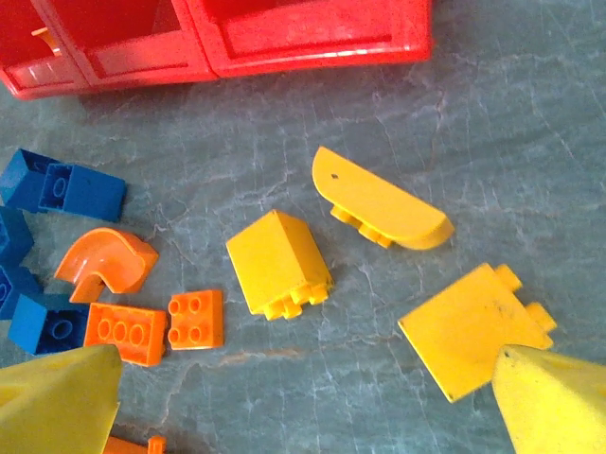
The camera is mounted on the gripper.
Q: If one person said the yellow block at [385, 215] is left of the flat-faced block at [282, 273] and another said the flat-faced block at [282, 273] is left of the yellow block at [385, 215], which claim would be wrong, the first claim or the second claim?
A. the first claim
B. the second claim
A: A
Q: If this photo were flipped left-to-right, would the yellow block at [385, 215] appear to the left or right of the flat-faced block at [282, 273]?
A. left
B. right
A: A
